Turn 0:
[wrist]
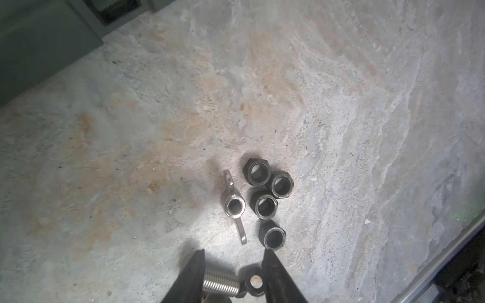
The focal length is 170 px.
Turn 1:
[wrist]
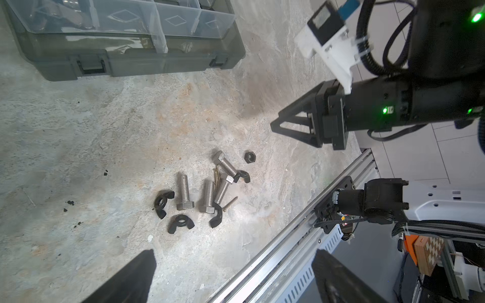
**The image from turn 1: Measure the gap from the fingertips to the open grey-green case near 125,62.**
The fingertips are 259 mm from the open grey-green case near 125,62.

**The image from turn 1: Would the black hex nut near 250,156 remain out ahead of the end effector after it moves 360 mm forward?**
Nope

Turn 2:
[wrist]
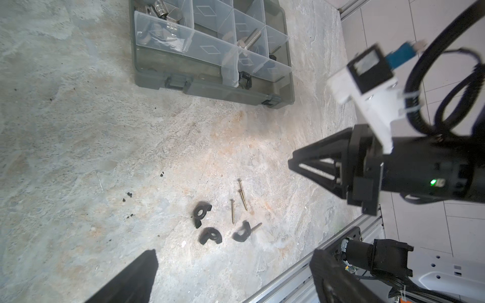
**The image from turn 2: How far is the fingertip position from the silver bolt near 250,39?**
363 mm away.

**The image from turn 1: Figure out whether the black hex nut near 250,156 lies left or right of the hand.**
right

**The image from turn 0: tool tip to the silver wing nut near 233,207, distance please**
Roughly 51 mm.

